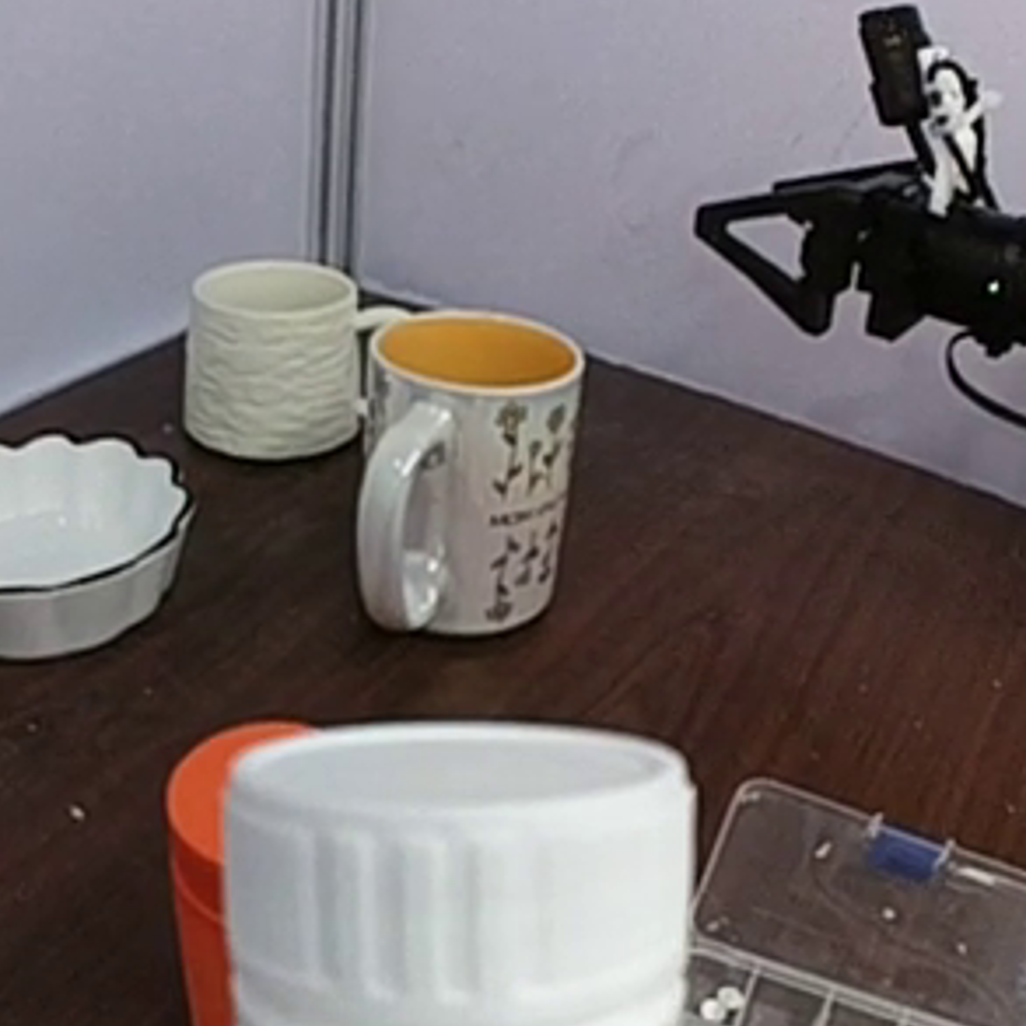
Prompt: Relative to the lid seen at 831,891, tell me if the mug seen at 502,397 is right or left in the image.
Response: left

Prompt: In relation to the white cap seen at 432,873, is the lid right or left in the image?
Response: right

Prompt: With the mug as the destination, does the white cap seen at 432,873 travel closer to the camera or farther from the camera?
Response: farther

Prompt: Answer farther or closer: relative to the camera, which way must the white cap seen at 432,873 move to reach the lid?
Response: farther

